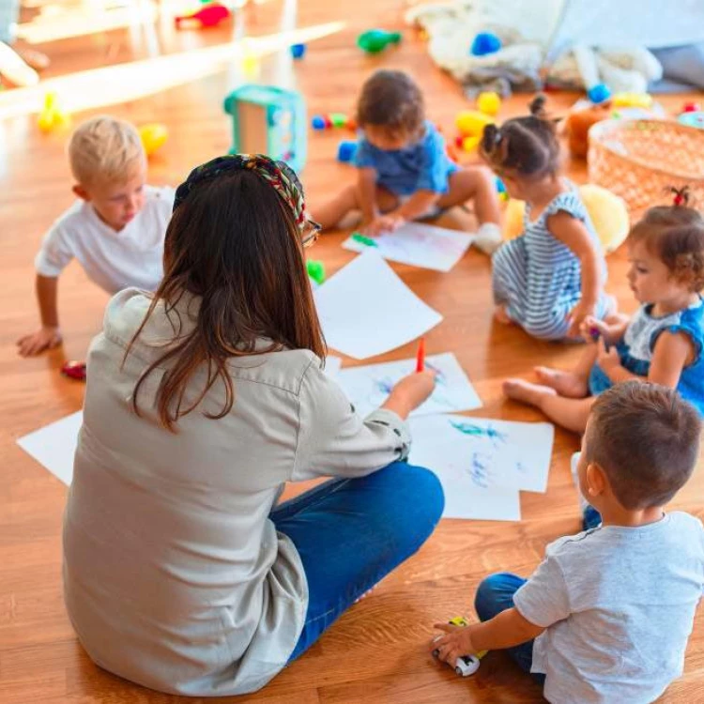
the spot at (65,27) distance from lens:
15.5 feet
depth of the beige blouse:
7.0 feet
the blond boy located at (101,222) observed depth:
9.6 feet
